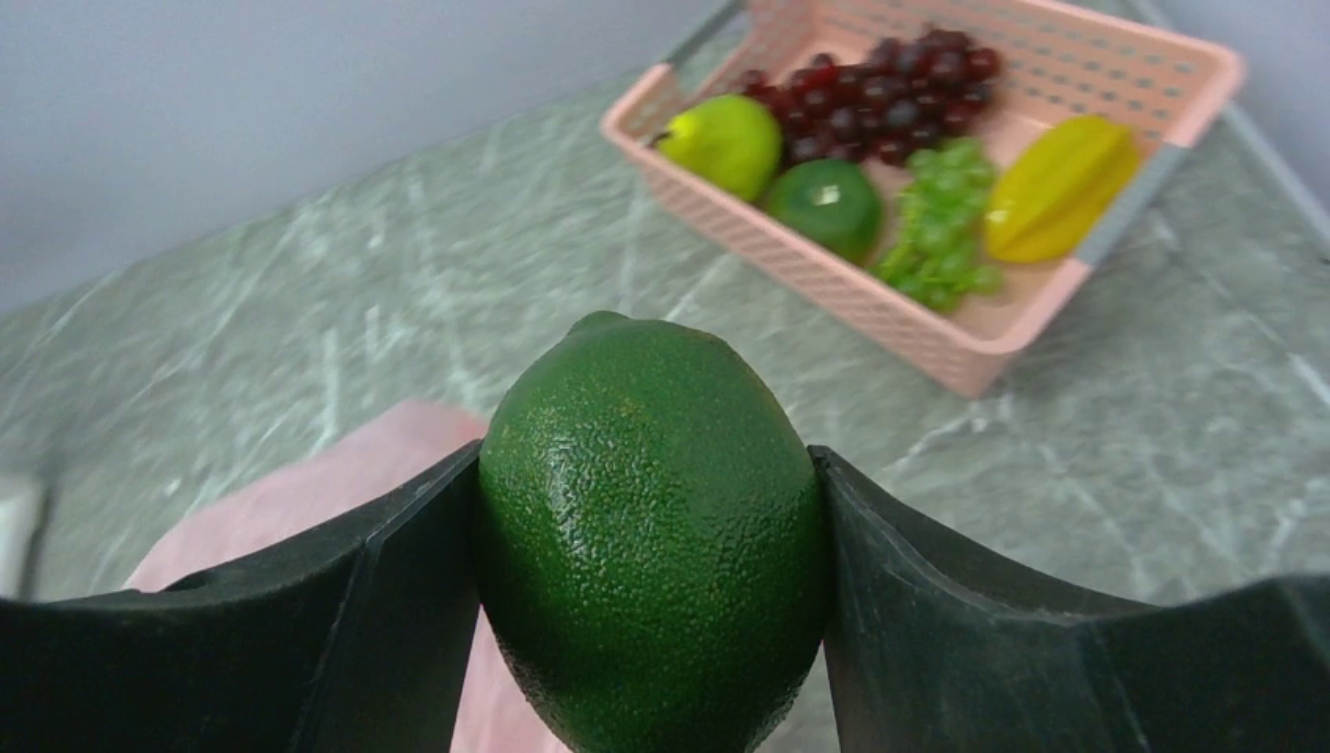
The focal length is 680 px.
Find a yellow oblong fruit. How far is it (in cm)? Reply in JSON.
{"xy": [1054, 192], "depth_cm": 36.8}
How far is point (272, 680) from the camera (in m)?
0.065
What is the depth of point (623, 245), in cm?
50.7
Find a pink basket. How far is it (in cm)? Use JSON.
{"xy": [1092, 63], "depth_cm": 39.0}
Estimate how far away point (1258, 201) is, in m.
0.385
